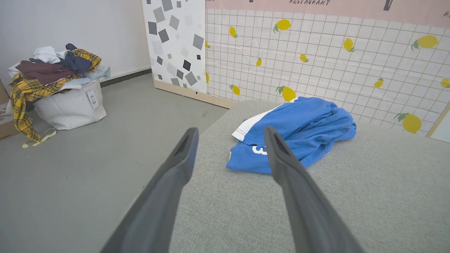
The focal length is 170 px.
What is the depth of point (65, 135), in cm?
98.8
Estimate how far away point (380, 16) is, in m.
0.672
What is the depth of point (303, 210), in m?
0.069
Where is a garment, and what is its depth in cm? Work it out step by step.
Position in the image: (313, 124)
Edges: (226, 164), (348, 112)
Span in pixels = √((348 − 226)² + (164 − 112)²) = 133 px
True span ≈ 25.2 cm
Depth = focal length × true span / span in pixels = 170 × 25.2 / 133 = 32.2 cm
